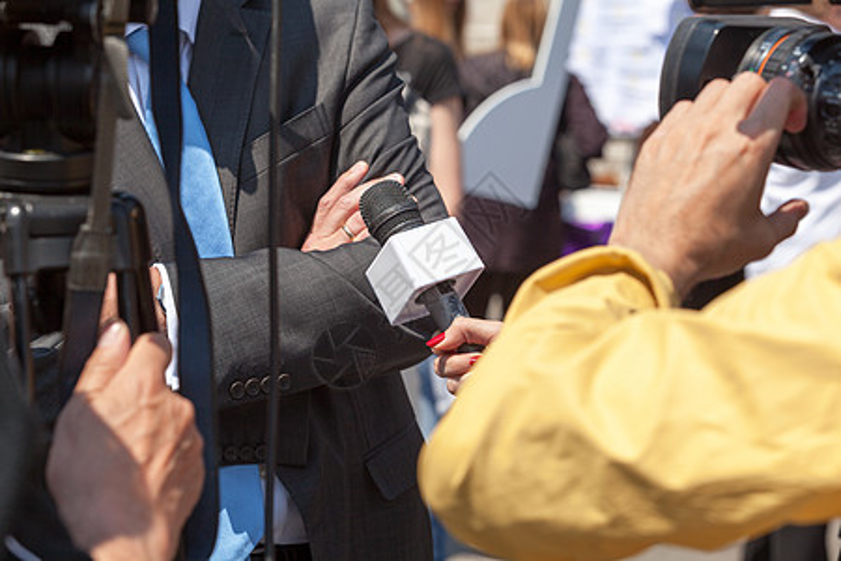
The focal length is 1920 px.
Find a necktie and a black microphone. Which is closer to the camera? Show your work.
Necktie: pixel (193, 169), depth: about 200.0 cm
Black microphone: pixel (402, 219), depth: about 181.4 cm
Depths: 181.4 < 200.0
Closer: black microphone
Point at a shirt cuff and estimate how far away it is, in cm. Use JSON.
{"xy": [171, 324], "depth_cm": 188.0}
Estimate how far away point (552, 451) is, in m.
1.432
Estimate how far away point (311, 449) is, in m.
2.032
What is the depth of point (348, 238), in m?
2.058
